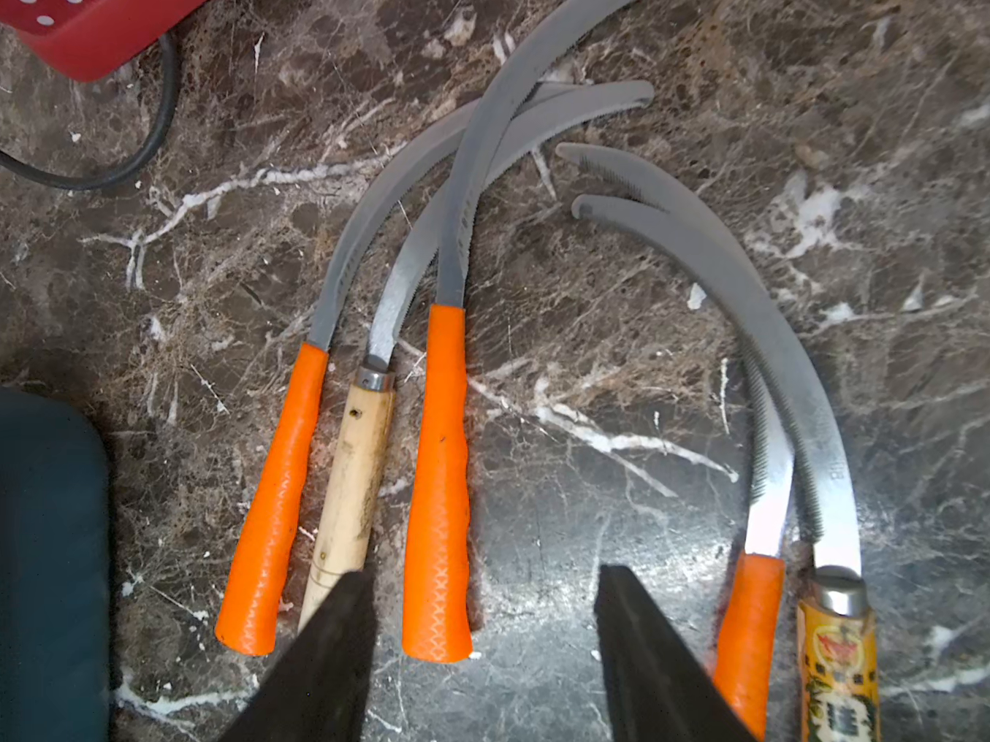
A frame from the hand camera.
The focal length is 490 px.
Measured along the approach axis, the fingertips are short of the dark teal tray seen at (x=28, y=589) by 9.0 centimeters.
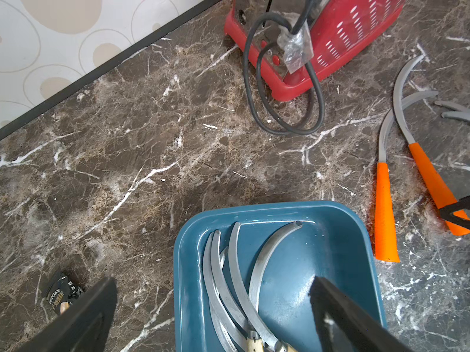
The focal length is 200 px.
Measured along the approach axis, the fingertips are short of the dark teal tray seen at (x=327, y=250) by 16.2 centimeters.
